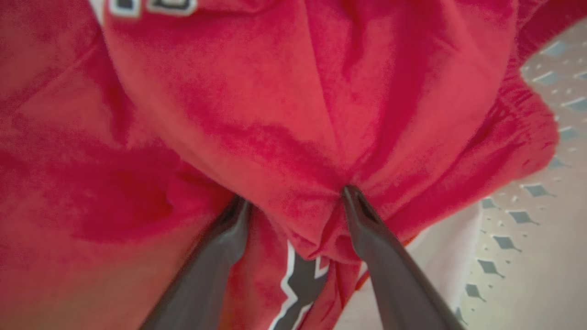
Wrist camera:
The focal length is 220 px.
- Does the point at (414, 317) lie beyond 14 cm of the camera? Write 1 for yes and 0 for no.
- 0
